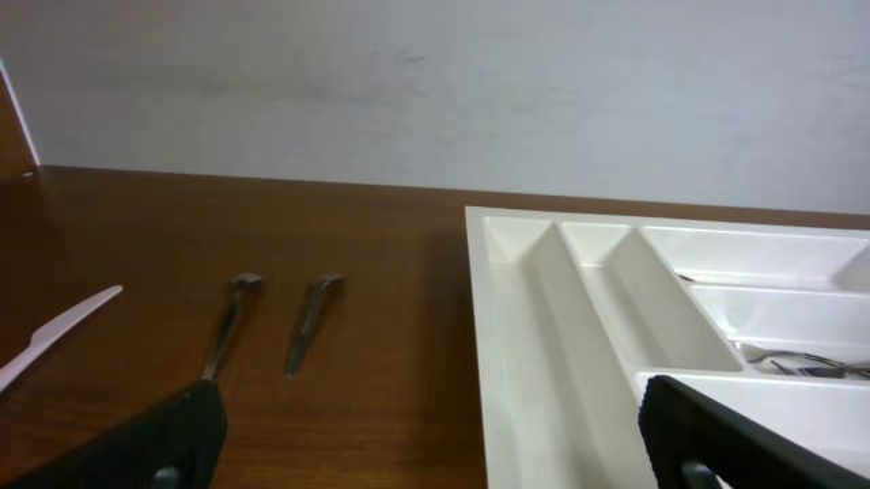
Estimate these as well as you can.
<question>In the camera image, which side of the hand is the thin silver metal utensil at x=331, y=279 on: right or left?</question>
<answer>left</answer>
<question>Seen from the wrist camera, is moving the tray at x=620, y=298 toward the thin silver metal utensil at x=331, y=279 a move to the right or to the left?</question>
<answer>left</answer>
